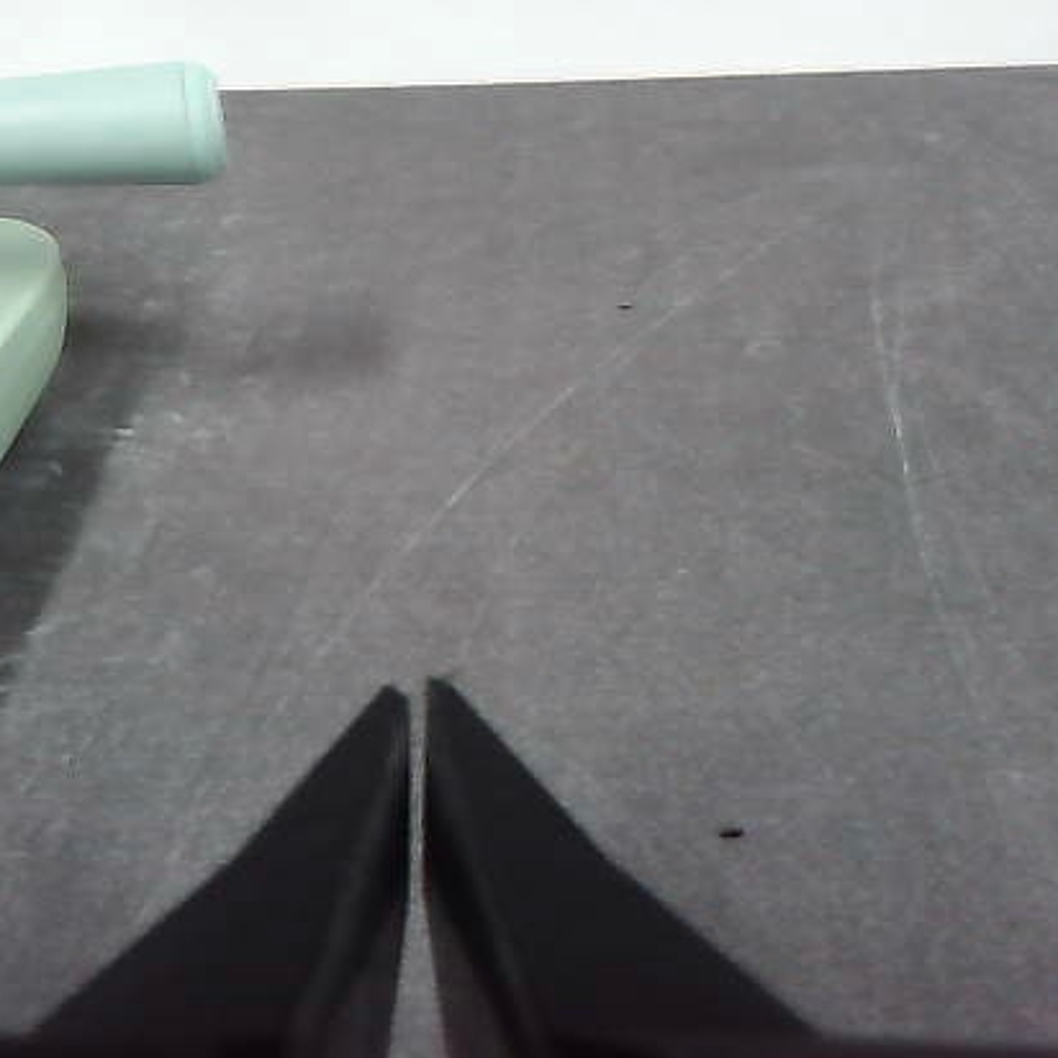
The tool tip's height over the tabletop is 4.5 inches.
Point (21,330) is 2.0 inches above the tabletop.
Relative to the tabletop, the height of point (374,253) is 0.0 inches.
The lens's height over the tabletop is 8.2 inches.
